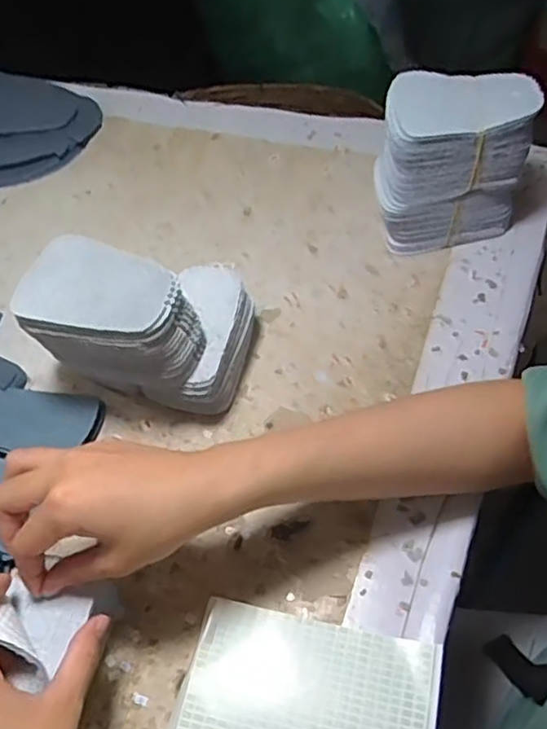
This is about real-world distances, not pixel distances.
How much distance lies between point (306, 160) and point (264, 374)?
0.815 feet

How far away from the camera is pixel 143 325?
401 millimetres

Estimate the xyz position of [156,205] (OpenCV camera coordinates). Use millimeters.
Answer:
(-110, -147, 633)

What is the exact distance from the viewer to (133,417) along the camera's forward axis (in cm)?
49.8

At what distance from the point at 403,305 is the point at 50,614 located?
0.345 meters

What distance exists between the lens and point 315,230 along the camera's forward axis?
59.3cm

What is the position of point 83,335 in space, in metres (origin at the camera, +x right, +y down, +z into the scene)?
(-0.118, -0.017, 0.408)

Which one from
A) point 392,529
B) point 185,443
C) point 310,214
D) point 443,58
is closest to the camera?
point 392,529

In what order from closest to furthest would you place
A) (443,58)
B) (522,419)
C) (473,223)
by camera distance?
(522,419) → (473,223) → (443,58)

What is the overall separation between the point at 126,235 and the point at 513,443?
0.398 metres

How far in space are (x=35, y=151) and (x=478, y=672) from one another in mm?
649

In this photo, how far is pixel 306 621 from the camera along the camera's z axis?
0.390 metres

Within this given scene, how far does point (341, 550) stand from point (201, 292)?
8.31 inches

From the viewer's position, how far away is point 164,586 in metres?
0.419

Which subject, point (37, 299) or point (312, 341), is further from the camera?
point (312, 341)

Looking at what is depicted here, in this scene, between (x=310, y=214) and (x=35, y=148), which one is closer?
(x=310, y=214)

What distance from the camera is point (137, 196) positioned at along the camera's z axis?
646 millimetres

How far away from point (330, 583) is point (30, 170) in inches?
20.12

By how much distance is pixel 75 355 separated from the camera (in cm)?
43.5

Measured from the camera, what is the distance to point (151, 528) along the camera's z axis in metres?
0.328

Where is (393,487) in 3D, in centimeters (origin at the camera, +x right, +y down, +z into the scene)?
(7.1, 7.4, 38.5)

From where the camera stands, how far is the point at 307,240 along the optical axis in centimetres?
58.6

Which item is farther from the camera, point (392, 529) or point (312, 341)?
point (312, 341)
